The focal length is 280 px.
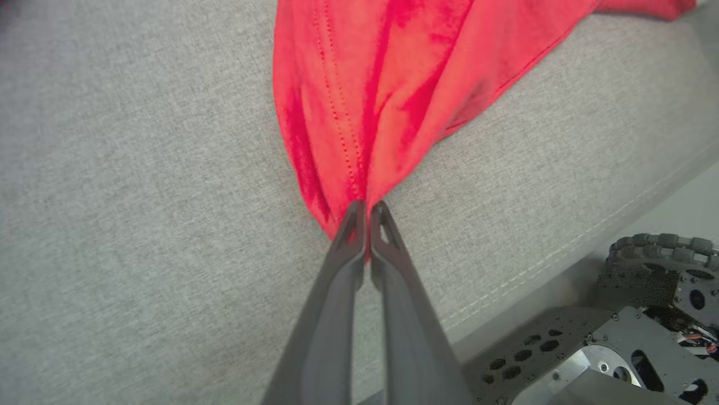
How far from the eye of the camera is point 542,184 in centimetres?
14.6

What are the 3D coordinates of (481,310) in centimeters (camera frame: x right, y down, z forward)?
(6.1, 5.8, 13.5)

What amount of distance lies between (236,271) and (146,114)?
0.088 metres

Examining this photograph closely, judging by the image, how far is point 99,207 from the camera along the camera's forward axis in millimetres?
121

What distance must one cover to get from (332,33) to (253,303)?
0.127m

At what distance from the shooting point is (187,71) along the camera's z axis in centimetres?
13.6

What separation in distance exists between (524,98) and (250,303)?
176 millimetres

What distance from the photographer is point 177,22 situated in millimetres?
142

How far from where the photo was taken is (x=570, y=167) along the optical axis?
149mm

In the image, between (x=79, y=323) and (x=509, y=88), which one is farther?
(x=509, y=88)

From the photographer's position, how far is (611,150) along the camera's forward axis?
6.05 inches

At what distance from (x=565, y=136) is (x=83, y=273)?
250 millimetres

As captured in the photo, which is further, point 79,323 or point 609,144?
point 609,144

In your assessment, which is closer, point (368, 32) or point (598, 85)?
point (368, 32)

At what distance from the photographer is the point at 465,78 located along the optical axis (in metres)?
0.126

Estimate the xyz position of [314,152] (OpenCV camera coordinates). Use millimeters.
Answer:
(-21, -19, 125)

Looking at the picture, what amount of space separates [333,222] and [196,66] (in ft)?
0.349

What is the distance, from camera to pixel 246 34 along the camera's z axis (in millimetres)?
142

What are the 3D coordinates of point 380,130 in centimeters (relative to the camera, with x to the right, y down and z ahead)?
(0.9, -2.8, 12.3)

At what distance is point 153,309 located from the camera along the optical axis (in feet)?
0.385

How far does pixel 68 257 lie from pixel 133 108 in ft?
0.245
